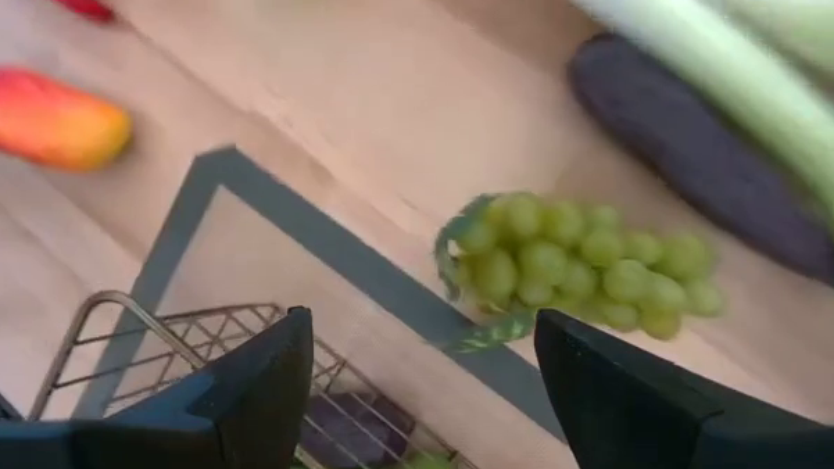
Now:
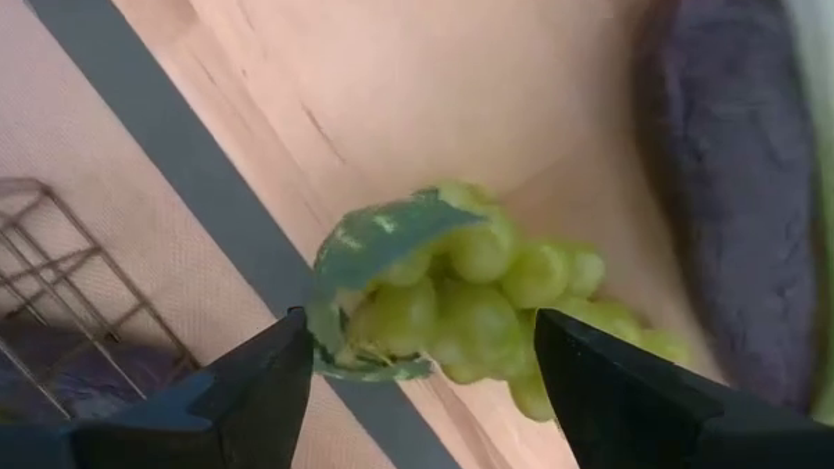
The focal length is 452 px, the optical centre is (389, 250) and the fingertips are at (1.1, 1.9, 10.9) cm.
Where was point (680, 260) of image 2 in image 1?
[680, 192]
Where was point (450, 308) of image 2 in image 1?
[520, 260]
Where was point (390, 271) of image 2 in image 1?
[463, 246]
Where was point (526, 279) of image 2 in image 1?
[558, 227]
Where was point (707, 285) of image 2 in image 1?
[701, 199]
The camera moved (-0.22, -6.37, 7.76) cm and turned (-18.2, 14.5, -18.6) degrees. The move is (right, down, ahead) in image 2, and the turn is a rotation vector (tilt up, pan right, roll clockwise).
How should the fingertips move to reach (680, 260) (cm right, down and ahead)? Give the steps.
Same point in image 1: (680, 192)
Lens distortion: small
Without the rotation = (680, 192) rotated by (18.2, -14.5, 18.6) degrees = (576, 130)
Parallax in y = 130 − 260 = -130 px
Pixels from centre = 130 − 250 = -120 px
Depth = (focal length × move down − pixels from centre × move ahead) / parallax = (452 × (-6.37) − (-120) × 7.76) / (-130) = (-2879.24 − (-931.2)) / (-130) = -1948.04 / (-130) = 15.0 cm
Right of the camera = (x − centre x) × depth / focal length = (680 − 389) × 15.0 / 452 = 9.7 cm
Down from the camera = (y − centre y) × depth / focal length = (260 − 250) × 15.0 / 452 = 0.3 cm
Offset = (right, down, depth) − fingertips = (9.7, 0.3, 15.0) − (1.1, 1.9, 10.9) = (8.6, -1.6, 4.1) cm
Between the fingers? no
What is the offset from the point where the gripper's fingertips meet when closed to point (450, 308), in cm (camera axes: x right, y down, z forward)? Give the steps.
Same point in image 1: (520, 260)
Lens distortion: small
Without the rotation = (520, 260) rotated by (18.2, -14.5, 18.6) degrees = (419, 140)
Parallax in y = 140 − 308 = -168 px
Pixels from centre = 140 − 250 = -110 px
Depth = (focal length × move down − pixels from centre × move ahead) / parallax = (452 × (-6.37) − (-110) × 7.76) / (-168) = (-2879.24 − (-853.6)) / (-168) = -2025.64 / (-168) = 12.1 cm
Right of the camera = (x − centre x) × depth / focal length = (450 − 389) × 12.1 / 452 = 1.6 cm
Down from the camera = (y − centre y) × depth / focal length = (308 − 250) × 12.1 / 452 = 1.6 cm
Offset = (right, down, depth) − fingertips = (1.6, 1.6, 12.1) − (1.1, 1.9, 10.9) = (0.5, -0.3, 1.2) cm
Between the fingers? maybe
